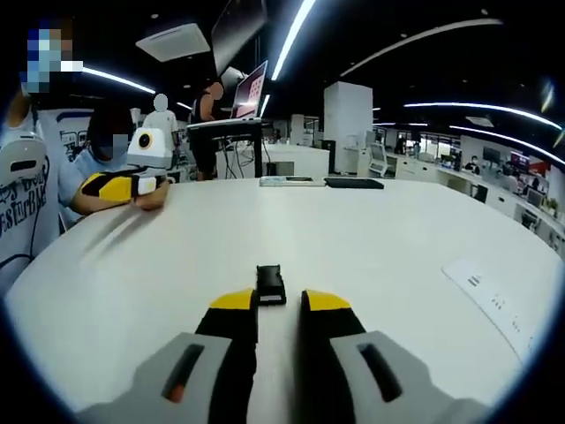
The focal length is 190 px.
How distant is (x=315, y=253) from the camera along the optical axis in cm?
17.2

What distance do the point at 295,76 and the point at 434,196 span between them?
4749 millimetres

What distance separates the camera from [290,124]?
4.892 m

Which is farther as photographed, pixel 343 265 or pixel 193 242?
pixel 193 242

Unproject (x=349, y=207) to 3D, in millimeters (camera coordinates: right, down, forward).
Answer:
(111, -5, 291)

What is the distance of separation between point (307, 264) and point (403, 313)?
3.57 inches

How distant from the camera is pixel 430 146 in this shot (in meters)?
3.477

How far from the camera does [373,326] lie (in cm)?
8.8

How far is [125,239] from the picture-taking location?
0.180 meters

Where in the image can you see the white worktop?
(388, 238)

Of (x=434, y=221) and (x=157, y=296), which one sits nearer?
(x=157, y=296)

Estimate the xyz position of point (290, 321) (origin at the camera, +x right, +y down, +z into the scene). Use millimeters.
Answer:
(5, 68, 100)

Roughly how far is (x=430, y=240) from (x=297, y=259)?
0.572 ft

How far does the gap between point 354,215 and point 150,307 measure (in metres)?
0.266

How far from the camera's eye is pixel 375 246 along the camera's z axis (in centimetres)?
17.8

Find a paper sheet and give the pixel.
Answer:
(493, 299)

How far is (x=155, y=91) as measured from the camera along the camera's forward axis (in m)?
3.392

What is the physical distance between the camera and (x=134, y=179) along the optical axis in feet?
0.627

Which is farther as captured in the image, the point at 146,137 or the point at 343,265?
the point at 146,137
